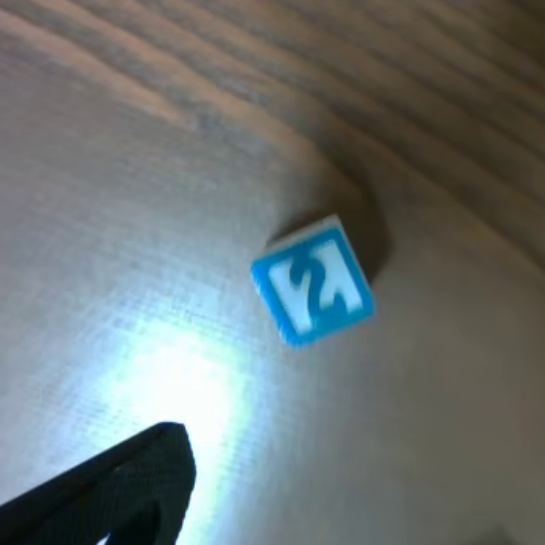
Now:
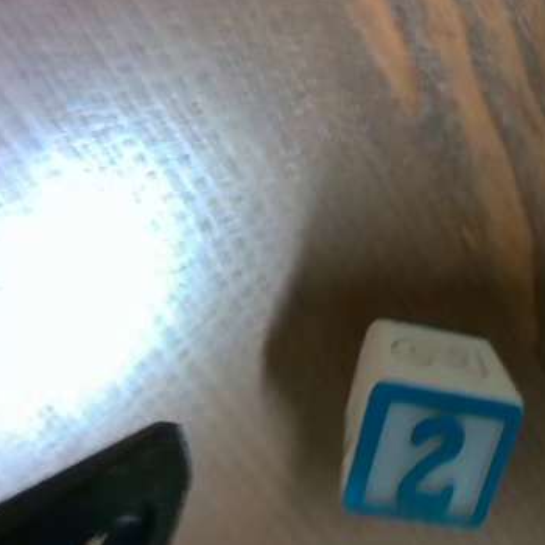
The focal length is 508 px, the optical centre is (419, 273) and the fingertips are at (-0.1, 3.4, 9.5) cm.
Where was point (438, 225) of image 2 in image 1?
[255, 177]
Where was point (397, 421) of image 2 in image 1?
[278, 279]
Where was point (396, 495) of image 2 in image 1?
[312, 320]
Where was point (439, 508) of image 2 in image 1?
[342, 312]
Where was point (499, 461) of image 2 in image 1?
[351, 263]
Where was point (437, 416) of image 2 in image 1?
[295, 261]
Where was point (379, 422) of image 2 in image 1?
[270, 287]
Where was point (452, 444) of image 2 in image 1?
[317, 270]
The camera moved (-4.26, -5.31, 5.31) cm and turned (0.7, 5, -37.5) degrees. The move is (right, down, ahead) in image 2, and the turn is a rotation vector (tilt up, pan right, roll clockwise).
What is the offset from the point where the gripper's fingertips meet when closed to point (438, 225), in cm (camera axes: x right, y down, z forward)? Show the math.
Match in image 1: (255, 177)
Lens distortion: small
With the camera's turn undone = (255, 177) rotated by (-0.7, -5, 37.5) degrees = (302, 85)
Disparity in y = 85 − 225 = -140 px
Pixels from centre = 85 − 273 = -188 px
Depth = (focal length × move down − pixels from centre × move ahead) ÷ disparity = (508 × (-5.31) − (-188) × 5.31) ÷ (-140) = (-2697.48 − (-998.28)) ÷ (-140) = -1699.2 ÷ (-140) = 12.1 cm
Right of the camera = (x − centre x) × depth ÷ focal length = (438 − 419) × 12.1 ÷ 508 = 0.5 cm
Down from the camera = (y − centre y) × depth ÷ focal length = (225 − 273) × 12.1 ÷ 508 = -1.1 cm
Offset = (right, down, depth) − fingertips = (0.5, -1.1, 12.1) − (-0.1, 3.4, 9.5) = (0.6, -4.5, 2.6) cm
Between the fingers? no
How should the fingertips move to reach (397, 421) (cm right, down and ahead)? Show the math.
Match in image 1: (278, 279)
Lens distortion: small
With the camera's turn undone = (278, 279) rotated by (-0.7, -5, 37.5) degrees = (257, 181)
Disparity in y = 181 − 421 = -240 px
Pixels from centre = 181 − 273 = -92 px
Depth = (focal length × move down − pixels from centre × move ahead) ÷ disparity = (508 × (-5.31) − (-92) × 5.31) ÷ (-240) = (-2697.48 − (-488.52)) ÷ (-240) = -2208.96 ÷ (-240) = 9.2 cm
Right of the camera = (x − centre x) × depth ÷ focal length = (397 − 419) × 9.2 ÷ 508 = -0.4 cm
Down from the camera = (y − centre y) × depth ÷ focal length = (421 − 273) × 9.2 ÷ 508 = 2.7 cm
Offset = (right, down, depth) − fingertips = (-0.4, 2.7, 9.2) − (-0.1, 3.4, 9.5) = (-0.3, -0.7, -0.3) cm
Between the fingers? yes
